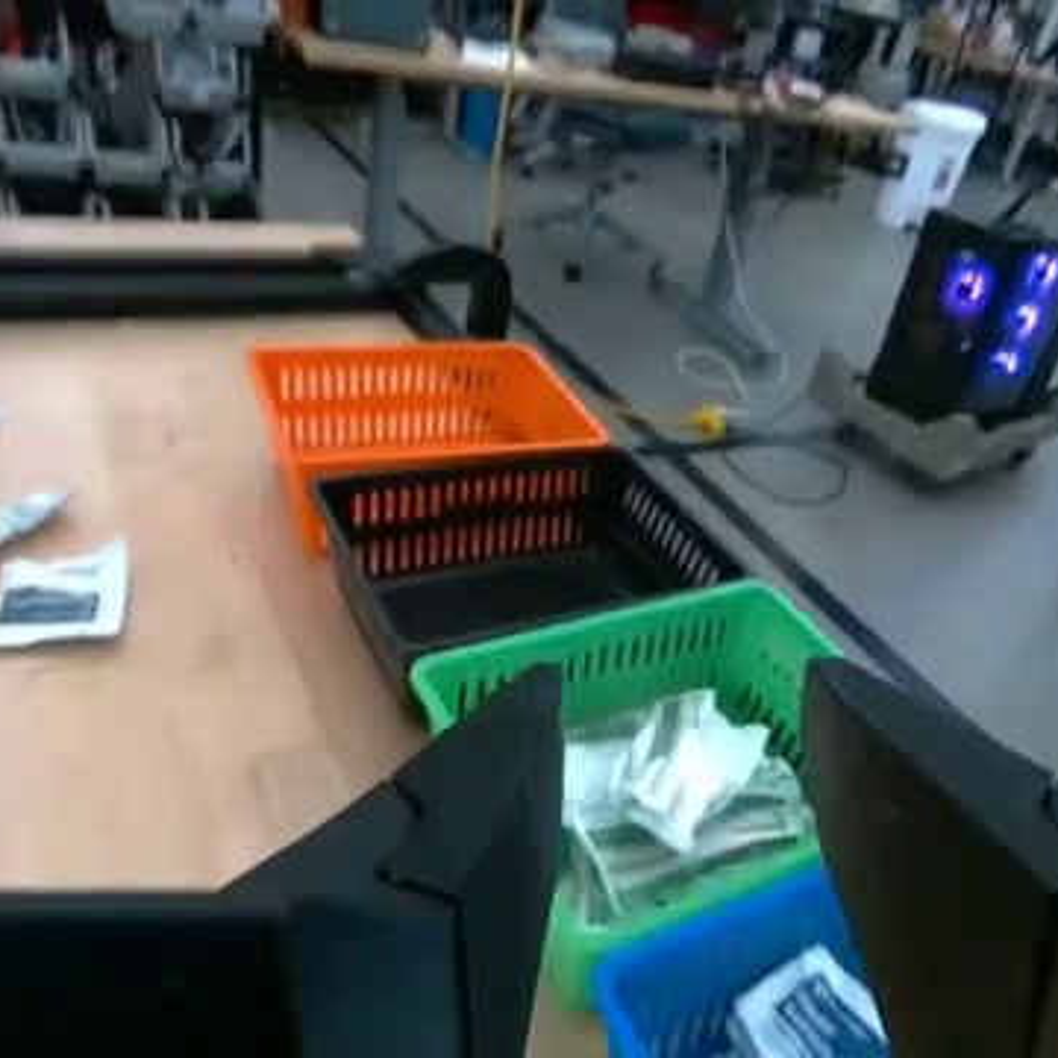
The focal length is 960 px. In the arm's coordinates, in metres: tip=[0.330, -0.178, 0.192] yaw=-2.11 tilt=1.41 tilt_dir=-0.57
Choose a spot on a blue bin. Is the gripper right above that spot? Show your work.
Blue bin: pixel (674, 980)
Spot straight below the gripper: below the image
Gap right in the image ≈ 0.037 m
Gap up in the image ≈ 0.069 m
Image right, in the arm's axes = (cos(yaw), sin(yaw)) = (cos(-2.11), sin(-2.11)) = (-0.513, -0.858)
Image up, in the arm's axes = (-sin(yaw), cos(yaw)) = (0.858, -0.513)
Move = gap right × image right + gap up × image up = 0.037 × (-0.513, -0.858) + 0.069 × (0.858, -0.513) = (0.040, -0.067) m
New position = tip + move = (0.330, -0.178) + (0.040, -0.067) = (0.370, -0.245) m
Distance to move = √(0.040² + (-0.067)²) = 0.078 m
Lined up (within 0.02 m)? 0.078 ≥ 0.02, so no
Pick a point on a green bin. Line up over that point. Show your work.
Green bin: pixel (724, 636)
Spot straight below the gripper: below the image
Gap right in the image ≈ 0.068 m
Gap up in the image ≈ 0.220 m
Image right, in the arm's axes = (cos(yaw), sin(yaw)) = (cos(-2.11), sin(-2.11)) = (-0.513, -0.858)
Image up, in the arm's axes = (-sin(yaw), cos(yaw)) = (0.858, -0.513)
Move = gap right × image right + gap up × image up = 0.068 × (-0.513, -0.858) + 0.220 × (0.858, -0.513) = (0.154, -0.171) m
New position = tip + move = (0.330, -0.178) + (0.154, -0.171) = (0.484, -0.349) m
Distance to move = √(0.154² + (-0.171)²) = 0.230 m
Lined up before moving (within 0.02 m)? 0.230 ≥ 0.02, so no
